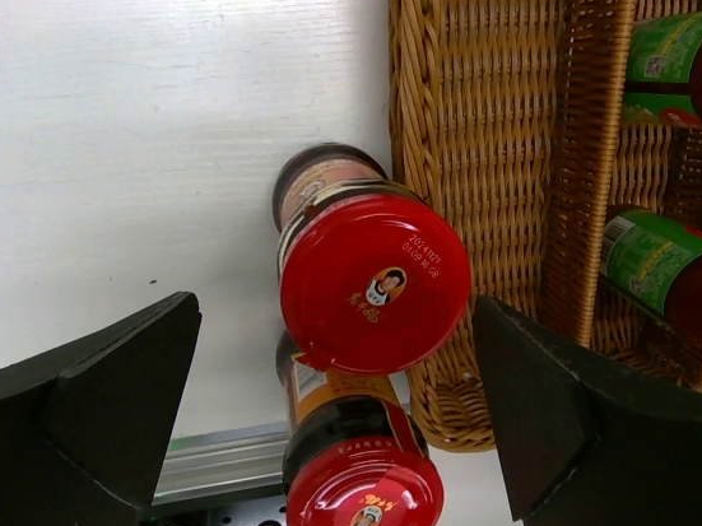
How far apart sideways are the gripper tips and the wicker tray at pixel (511,32), and in what direction, in inches? Just the number. Use signs: + is right.
3.6

Do I correct left or right to get aligned with the red-lidded jar at pixel (373,268)?
right

Tell me the along-axis distance from the gripper's tips to the wicker tray at pixel (511,32). Report lengths in inches. Just the number.
7.3

